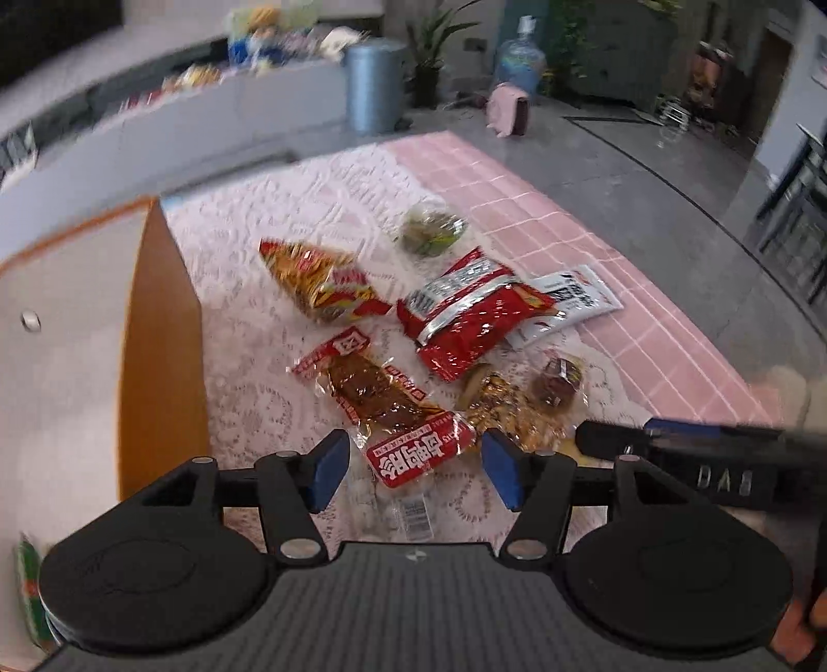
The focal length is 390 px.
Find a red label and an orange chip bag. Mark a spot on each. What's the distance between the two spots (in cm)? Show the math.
Red label: pixel (406, 456), depth ≈ 21.3 cm
Orange chip bag: pixel (325, 283), depth ≈ 25.0 cm
Difference in the image plane ≈ 11.7 cm
Depth difference = 25.0 - 21.3 = 3.7 cm
Straight-line distance = √(difference in the image plane² + depth difference²) = √(11.7² + 3.7²) = 12.3 cm
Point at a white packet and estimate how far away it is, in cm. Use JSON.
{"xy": [581, 295], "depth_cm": 32.8}
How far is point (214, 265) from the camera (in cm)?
33.1
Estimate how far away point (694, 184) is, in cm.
164.3
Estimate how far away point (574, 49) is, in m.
1.794
